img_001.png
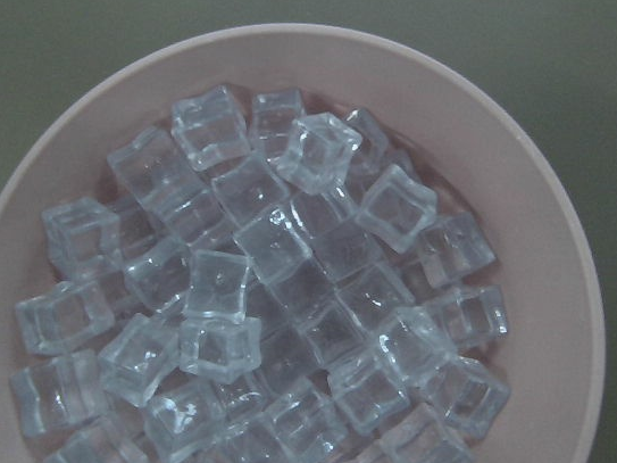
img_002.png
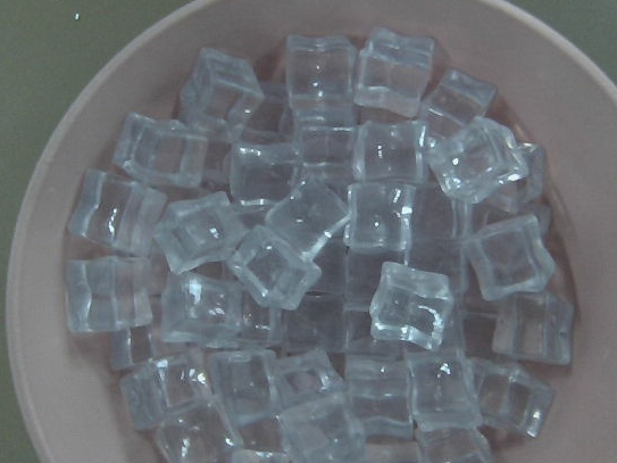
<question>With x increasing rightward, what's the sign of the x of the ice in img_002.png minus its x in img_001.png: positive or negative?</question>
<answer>negative</answer>
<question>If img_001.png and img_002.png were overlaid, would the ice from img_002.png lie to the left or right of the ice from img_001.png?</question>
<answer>left</answer>
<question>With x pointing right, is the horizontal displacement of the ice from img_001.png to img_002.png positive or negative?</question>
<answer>negative</answer>
